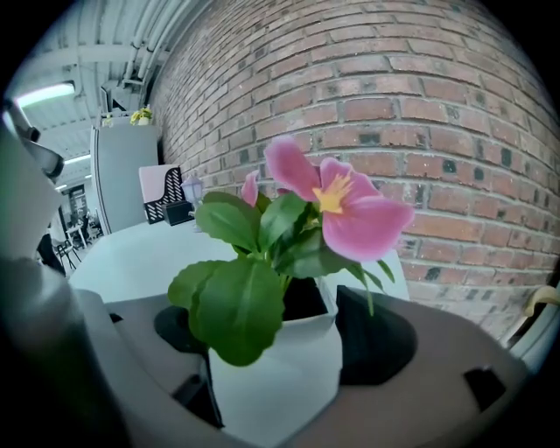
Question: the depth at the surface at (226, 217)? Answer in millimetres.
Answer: The depth is 90 mm.

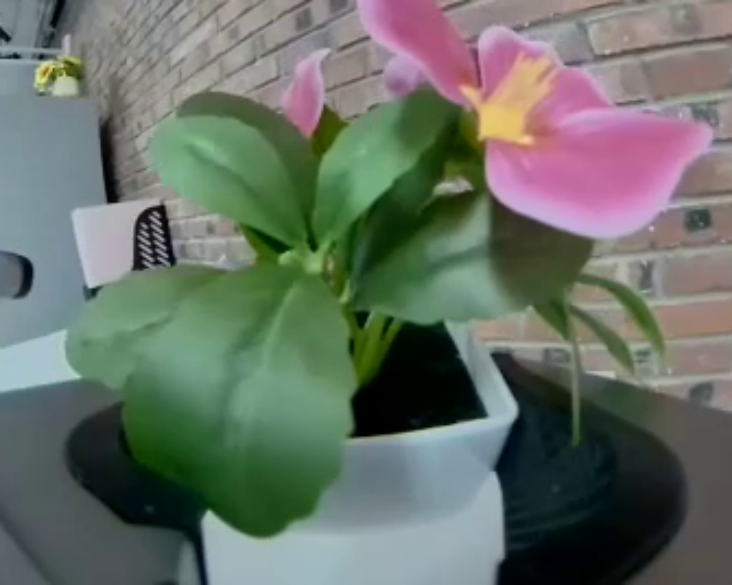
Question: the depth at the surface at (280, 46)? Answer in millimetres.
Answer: The depth is 479 mm.

